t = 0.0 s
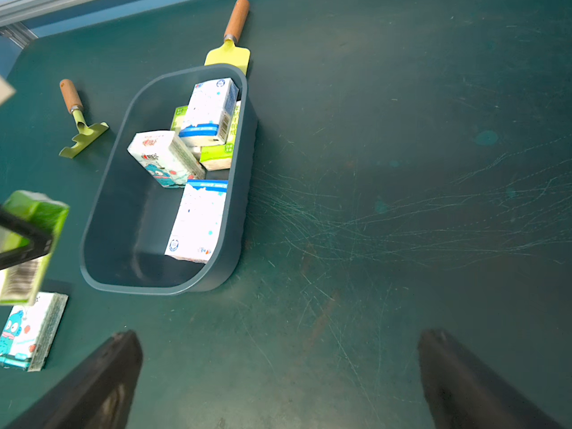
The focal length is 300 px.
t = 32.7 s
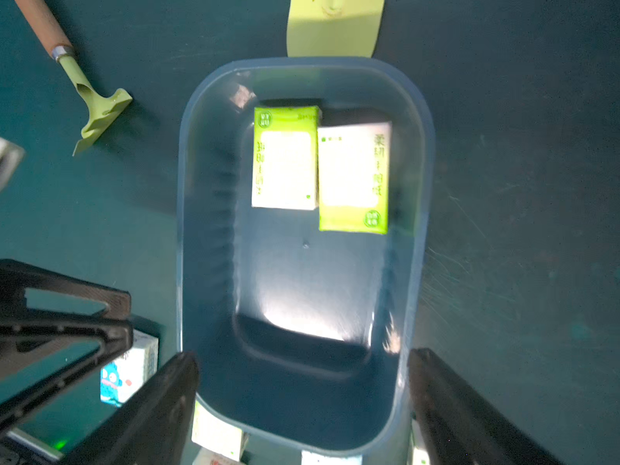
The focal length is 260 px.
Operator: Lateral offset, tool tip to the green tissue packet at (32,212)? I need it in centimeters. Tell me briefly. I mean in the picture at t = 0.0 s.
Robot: Around 17.8 centimetres left.
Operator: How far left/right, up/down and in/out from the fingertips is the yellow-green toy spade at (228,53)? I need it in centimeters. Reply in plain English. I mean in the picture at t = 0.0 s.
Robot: 6.8 centimetres left, 4.7 centimetres up and 41.8 centimetres forward to reach the yellow-green toy spade at (228,53).
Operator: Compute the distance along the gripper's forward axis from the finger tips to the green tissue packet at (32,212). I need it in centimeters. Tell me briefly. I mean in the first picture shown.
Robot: 12.6 centimetres forward.
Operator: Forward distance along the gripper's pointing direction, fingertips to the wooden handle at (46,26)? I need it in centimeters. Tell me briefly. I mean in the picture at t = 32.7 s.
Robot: I'd say 24.1 centimetres.
